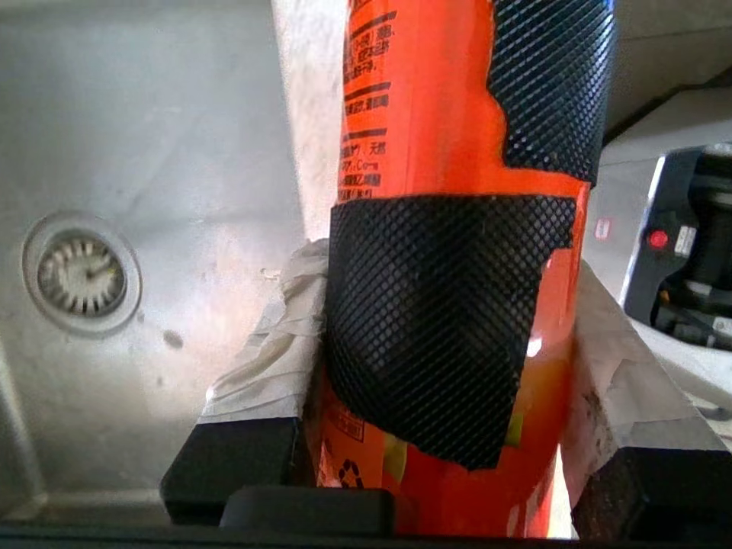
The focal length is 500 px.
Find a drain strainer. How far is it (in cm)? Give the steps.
Location: (81, 273)
Opposite edges: (35, 227), (127, 319)
Span in the image = sqrt((127 - 35)**2 + (319 - 227)**2) = 130 px
Actual span ~ 11.4 cm
Depth = focal length * actual span / span in the image = 500 * 11.4 / 130 = 43.8 cm
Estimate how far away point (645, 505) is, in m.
0.07
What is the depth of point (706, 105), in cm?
74.8
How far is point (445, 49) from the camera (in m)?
0.09
